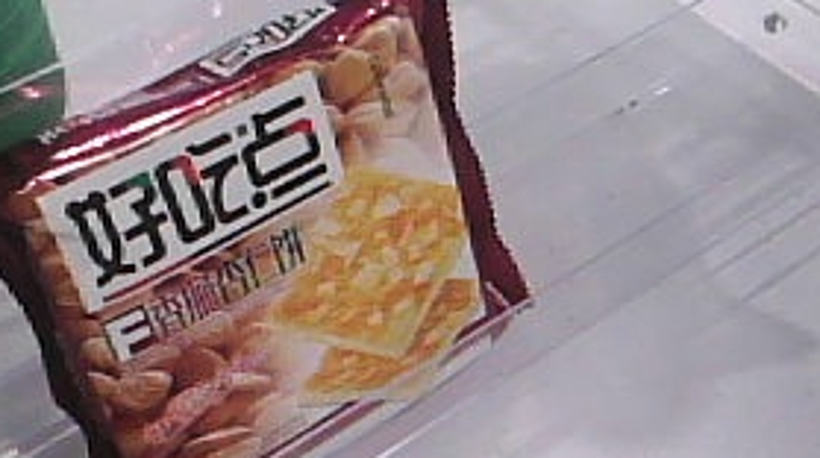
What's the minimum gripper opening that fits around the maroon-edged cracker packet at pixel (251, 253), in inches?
5.3 inches.
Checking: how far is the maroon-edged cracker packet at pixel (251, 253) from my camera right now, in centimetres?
38.3 centimetres.
